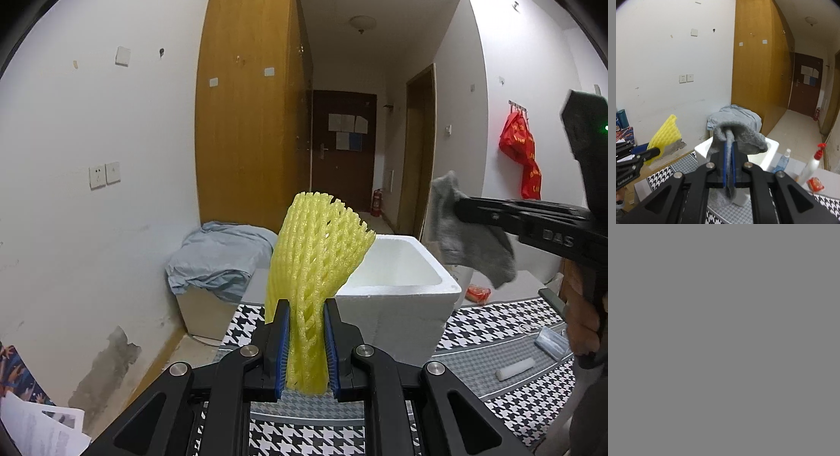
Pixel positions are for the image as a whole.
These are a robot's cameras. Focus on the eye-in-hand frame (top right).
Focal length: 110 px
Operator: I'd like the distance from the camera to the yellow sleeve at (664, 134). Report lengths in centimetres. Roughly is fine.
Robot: 16 cm
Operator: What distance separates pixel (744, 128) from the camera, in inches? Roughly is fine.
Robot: 5 in
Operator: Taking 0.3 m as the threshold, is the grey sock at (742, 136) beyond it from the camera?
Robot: no
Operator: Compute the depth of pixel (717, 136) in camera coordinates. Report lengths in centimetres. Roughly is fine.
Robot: 12 cm
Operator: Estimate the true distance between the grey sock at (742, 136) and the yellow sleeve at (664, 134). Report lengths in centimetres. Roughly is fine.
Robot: 14 cm
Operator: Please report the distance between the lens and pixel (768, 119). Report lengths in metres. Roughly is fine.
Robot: 1.62 m
